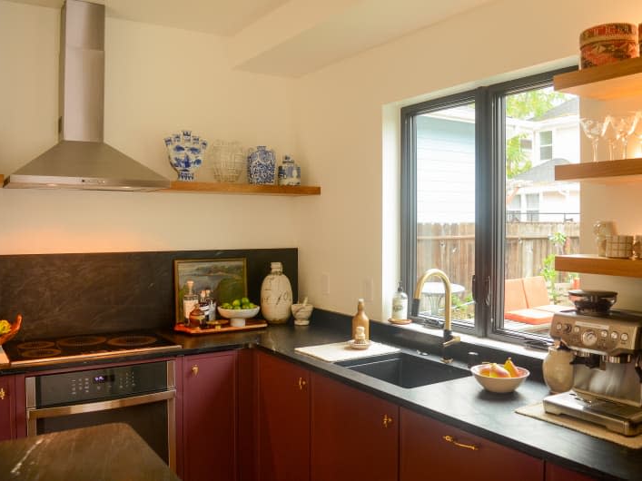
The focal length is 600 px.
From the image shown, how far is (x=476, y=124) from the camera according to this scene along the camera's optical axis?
2706 mm

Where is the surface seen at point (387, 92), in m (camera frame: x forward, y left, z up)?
(3.06, -0.34, 0.76)

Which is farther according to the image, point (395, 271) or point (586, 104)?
point (395, 271)

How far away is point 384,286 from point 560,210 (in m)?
1.04

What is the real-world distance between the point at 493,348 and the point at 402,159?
1.16 metres

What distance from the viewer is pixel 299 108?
3.82 m

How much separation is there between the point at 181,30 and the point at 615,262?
2677 millimetres

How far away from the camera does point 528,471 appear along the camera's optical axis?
163 cm

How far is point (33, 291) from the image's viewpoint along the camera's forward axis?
3029 millimetres

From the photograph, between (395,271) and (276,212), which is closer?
(395,271)

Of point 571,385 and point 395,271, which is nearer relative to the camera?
point 571,385

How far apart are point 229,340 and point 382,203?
1.06 m

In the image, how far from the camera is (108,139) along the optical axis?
10.7ft

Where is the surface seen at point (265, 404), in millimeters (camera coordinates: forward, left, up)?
(2980, 276, -815)

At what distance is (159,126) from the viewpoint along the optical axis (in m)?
3.40

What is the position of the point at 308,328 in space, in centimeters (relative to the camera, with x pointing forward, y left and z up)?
(351, 7, -51)

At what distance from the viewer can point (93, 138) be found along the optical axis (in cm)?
302

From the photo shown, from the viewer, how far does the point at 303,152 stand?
149 inches

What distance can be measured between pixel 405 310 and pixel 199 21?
1.94 metres

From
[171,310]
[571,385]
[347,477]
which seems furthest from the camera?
[171,310]

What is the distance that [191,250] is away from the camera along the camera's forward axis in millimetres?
3500

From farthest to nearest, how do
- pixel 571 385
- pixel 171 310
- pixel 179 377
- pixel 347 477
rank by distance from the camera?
pixel 171 310 → pixel 179 377 → pixel 347 477 → pixel 571 385

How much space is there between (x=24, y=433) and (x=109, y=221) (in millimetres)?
1173
